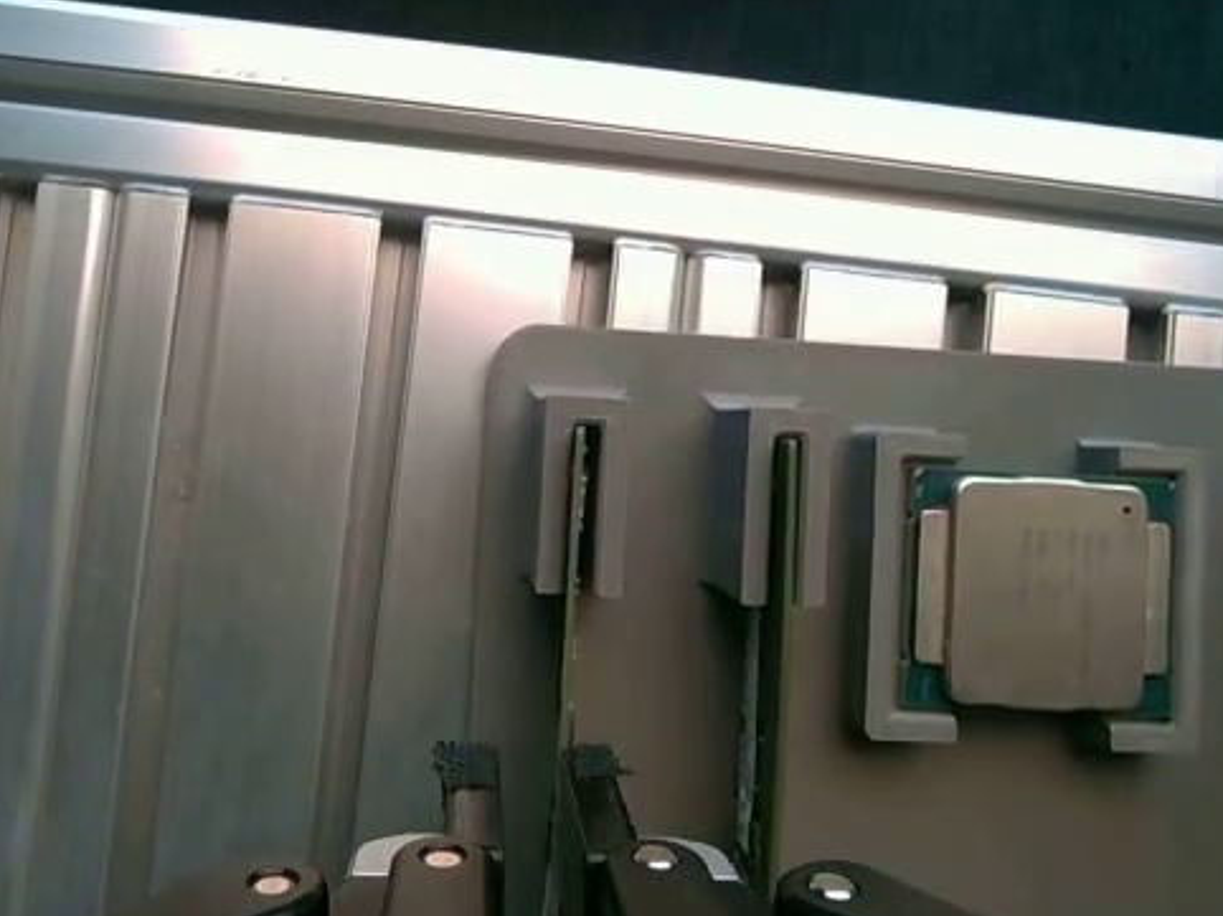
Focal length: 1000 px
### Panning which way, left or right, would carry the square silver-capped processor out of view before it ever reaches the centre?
left

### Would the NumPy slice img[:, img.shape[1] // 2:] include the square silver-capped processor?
yes

